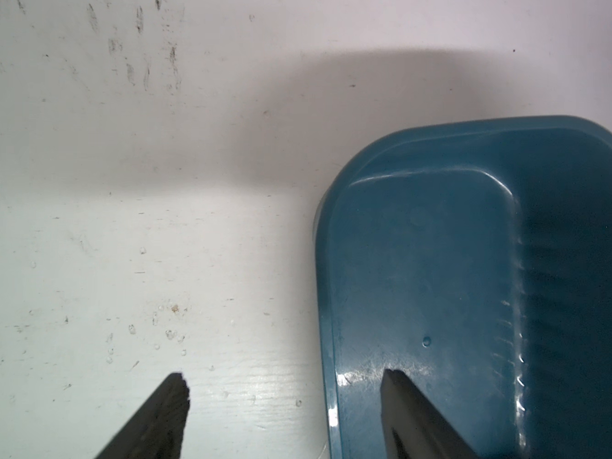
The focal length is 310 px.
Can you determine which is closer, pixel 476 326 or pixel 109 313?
pixel 109 313

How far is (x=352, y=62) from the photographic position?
0.190 meters

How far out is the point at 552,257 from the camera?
7.89 inches

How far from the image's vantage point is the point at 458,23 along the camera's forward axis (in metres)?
0.200

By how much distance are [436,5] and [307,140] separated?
11.7cm

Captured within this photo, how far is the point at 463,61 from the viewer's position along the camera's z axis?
0.202 m

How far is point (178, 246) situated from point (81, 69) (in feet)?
0.356

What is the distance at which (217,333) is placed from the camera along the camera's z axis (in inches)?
7.56

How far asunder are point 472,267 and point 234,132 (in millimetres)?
174

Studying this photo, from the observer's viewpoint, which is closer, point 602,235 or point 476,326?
point 602,235

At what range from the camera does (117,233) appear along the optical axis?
0.577ft

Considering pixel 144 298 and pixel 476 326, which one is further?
pixel 476 326

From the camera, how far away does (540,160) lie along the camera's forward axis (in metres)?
0.178

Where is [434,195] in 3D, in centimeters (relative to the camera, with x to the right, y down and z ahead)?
(8.2, -2.1, 20.2)

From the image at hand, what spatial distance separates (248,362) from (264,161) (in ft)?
0.389

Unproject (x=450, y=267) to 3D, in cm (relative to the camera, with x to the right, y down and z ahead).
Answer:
(9.4, 2.2, 20.9)

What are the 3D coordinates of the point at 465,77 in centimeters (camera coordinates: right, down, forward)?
(10.3, -9.4, 20.3)

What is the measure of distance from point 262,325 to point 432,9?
218 millimetres

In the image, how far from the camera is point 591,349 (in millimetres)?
191

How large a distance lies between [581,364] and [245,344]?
0.665ft

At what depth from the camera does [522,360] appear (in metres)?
0.223
